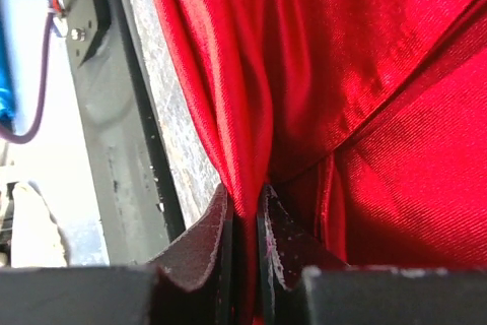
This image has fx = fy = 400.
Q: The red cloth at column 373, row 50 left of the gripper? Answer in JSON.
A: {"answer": false}
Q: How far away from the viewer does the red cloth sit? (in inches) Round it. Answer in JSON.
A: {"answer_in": 4}
